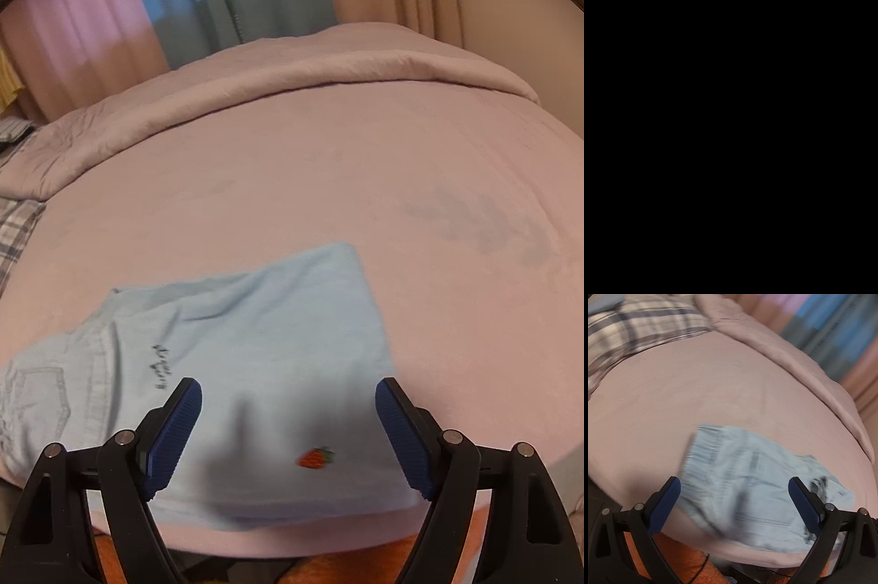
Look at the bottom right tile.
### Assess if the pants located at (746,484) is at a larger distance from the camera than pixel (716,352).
No.

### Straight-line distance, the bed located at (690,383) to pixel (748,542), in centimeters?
Approx. 28.8 cm.

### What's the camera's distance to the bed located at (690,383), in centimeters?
Approx. 25.4 cm.

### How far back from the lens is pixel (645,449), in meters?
Approx. 0.151 m.

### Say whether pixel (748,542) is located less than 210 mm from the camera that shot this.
Yes.

